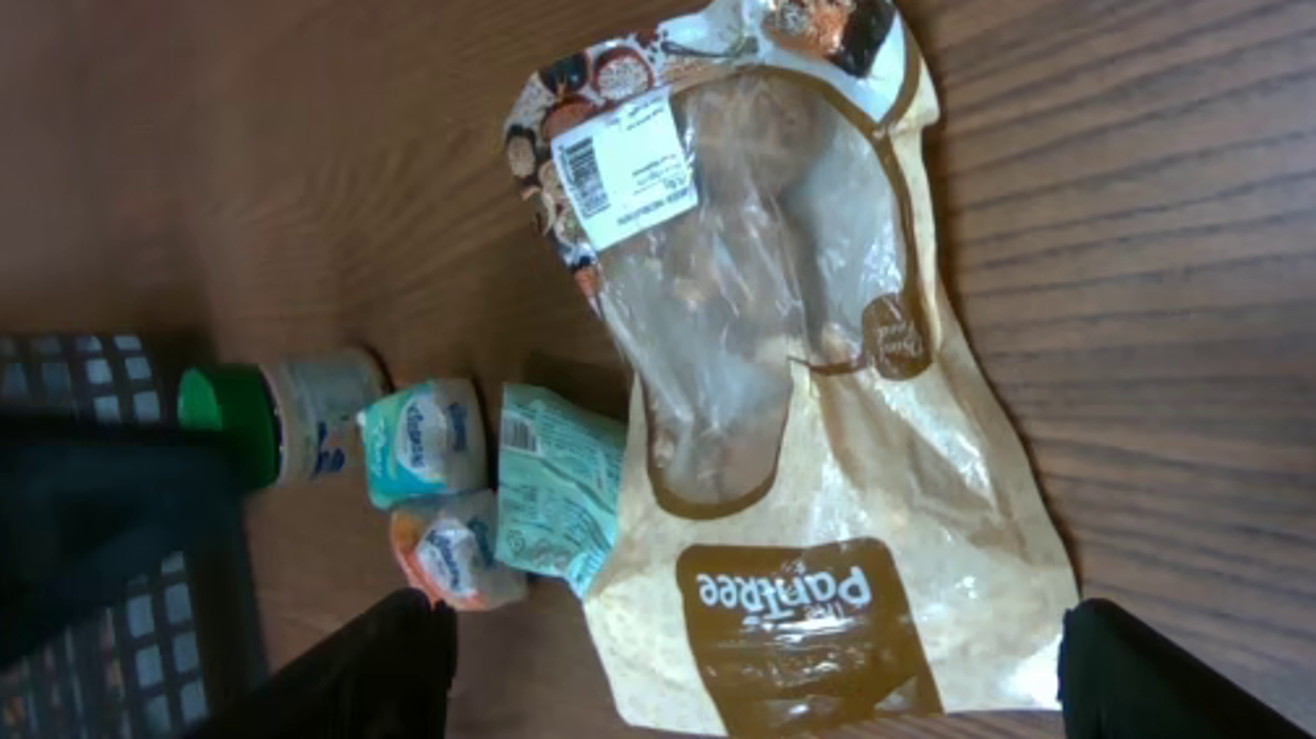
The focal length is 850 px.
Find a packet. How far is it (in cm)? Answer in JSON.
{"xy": [836, 583], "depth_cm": 22.8}
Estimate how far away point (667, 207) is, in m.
0.256
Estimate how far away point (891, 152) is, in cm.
23.1
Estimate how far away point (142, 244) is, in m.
0.728
